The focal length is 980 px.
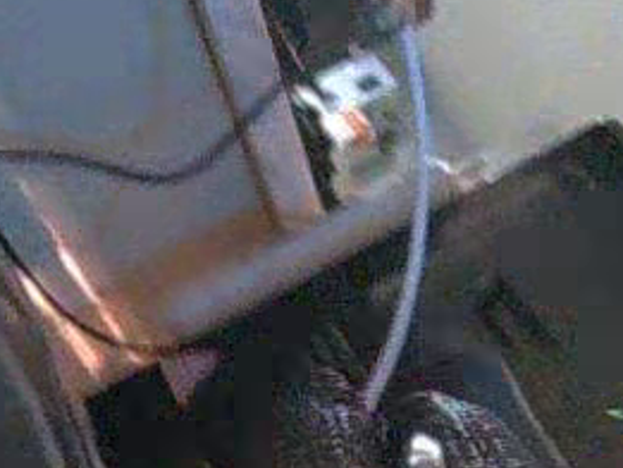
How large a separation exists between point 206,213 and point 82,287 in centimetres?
11.1

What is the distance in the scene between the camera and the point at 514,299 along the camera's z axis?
0.63 m

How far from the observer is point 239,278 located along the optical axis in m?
0.65

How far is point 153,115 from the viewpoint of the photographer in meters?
0.68

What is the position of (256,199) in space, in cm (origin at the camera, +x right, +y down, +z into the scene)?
(-4.4, -2.6, 75.9)

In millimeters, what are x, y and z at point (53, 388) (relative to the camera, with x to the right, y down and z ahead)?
(-154, 92, 562)

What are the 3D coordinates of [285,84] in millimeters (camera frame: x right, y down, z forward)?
(-19, -101, 681)

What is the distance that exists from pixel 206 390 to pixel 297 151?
20.3cm

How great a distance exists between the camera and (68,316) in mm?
679

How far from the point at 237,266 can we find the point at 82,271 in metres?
0.15

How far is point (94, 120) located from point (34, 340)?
162mm

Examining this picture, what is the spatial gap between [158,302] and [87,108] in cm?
14.1

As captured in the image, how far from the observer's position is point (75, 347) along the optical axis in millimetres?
651

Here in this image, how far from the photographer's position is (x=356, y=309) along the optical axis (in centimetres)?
62.6

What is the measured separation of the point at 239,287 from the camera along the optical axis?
25.34 inches

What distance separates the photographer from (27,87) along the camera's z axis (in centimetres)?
61.5

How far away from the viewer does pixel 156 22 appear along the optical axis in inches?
24.49
